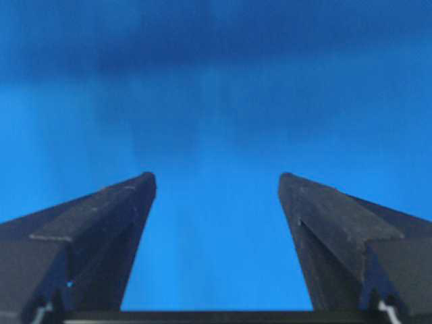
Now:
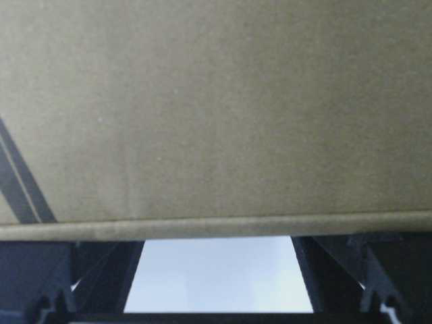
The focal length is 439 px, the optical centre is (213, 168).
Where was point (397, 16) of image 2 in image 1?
out of view
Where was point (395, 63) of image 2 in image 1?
out of view
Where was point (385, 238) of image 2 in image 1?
moved
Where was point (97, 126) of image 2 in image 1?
out of view
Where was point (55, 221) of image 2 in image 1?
out of view
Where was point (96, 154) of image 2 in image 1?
out of view
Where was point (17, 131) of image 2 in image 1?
out of view
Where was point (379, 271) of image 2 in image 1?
on the gripper
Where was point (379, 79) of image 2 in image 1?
out of view
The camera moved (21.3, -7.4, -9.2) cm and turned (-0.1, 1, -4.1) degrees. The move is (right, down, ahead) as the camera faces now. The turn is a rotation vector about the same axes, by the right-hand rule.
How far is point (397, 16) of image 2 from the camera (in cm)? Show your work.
Same point in image 1: out of view, so can't triangulate
Estimated depth ≈ 7.5 cm
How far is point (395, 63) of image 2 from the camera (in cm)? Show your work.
Same point in image 1: out of view, so can't triangulate
Estimated depth ≈ 7.9 cm
